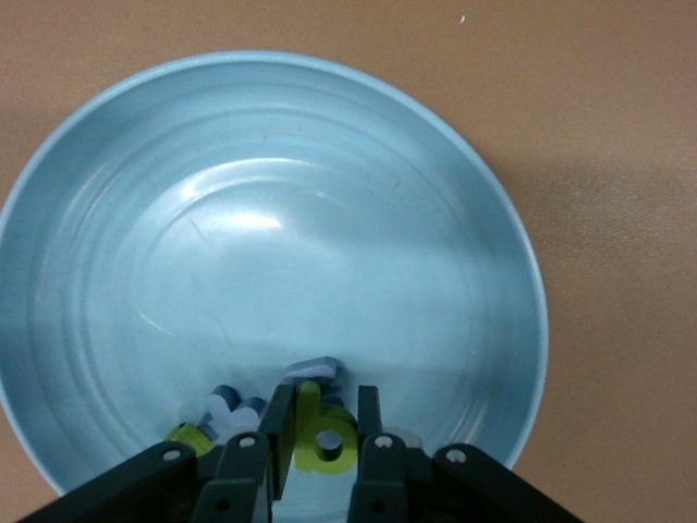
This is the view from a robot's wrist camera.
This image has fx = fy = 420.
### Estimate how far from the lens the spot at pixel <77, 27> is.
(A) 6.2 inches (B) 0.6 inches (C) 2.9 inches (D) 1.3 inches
A

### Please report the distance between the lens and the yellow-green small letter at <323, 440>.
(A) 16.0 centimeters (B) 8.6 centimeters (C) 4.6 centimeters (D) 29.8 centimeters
A

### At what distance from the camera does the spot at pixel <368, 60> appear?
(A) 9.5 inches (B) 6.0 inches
B

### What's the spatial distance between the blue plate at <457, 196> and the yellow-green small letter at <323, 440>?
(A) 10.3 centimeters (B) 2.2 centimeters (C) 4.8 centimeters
A

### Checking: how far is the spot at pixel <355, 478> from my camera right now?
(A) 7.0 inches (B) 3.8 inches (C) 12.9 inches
A

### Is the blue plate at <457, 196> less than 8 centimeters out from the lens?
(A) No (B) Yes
A

